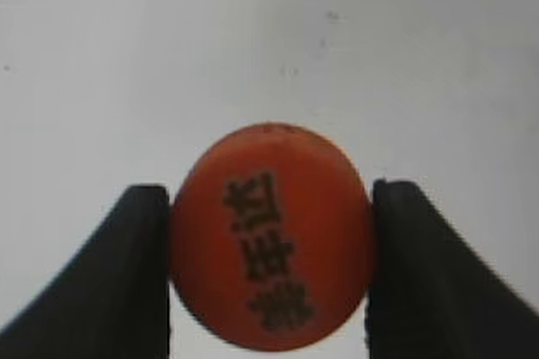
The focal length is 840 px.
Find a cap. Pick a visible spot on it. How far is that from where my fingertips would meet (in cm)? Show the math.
Where the fingertips would meet: at (273, 250), depth ~ 12.1 cm
Cap: at (272, 235), depth ~ 11.3 cm
Forward = object depth - fingertip depth = 11.3 - 12.1 = -0.8 cm
Right of the fingertips ~ 0.0 cm
Down from the fingertips ~ -0.4 cm
Total distance = sqrt(forward**2 + right**2 + down**2) = sqrt((-0.8)**2 + 0.0**2 + (-0.4)**2) = 0.9 cm
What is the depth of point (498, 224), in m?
0.216
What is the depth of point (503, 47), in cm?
21.5
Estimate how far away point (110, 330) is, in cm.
8.2
